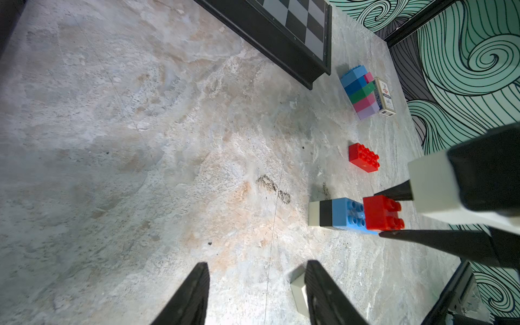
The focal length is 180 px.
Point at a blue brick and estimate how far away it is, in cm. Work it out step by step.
Position in the image: (358, 71)
Endpoints: (341, 83), (365, 67)
Apparent size = sqrt((365 - 341)^2 + (83 - 67)^2) = 29 px
Actual size ≈ 6.2 cm
Distance = focal length * actual size / apparent size = 180 * 6.2 / 29 = 38.5 cm
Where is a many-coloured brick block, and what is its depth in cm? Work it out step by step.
Position in the image: (382, 208)
Endpoints: (365, 215), (398, 211)
Apparent size = sqrt((398 - 365)^2 + (215 - 211)^2) = 33 px
Actual size ≈ 3.7 cm
Distance = focal length * actual size / apparent size = 180 * 3.7 / 33 = 20.2 cm
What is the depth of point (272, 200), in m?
0.23
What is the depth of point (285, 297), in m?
0.21
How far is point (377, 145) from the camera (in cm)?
42.5
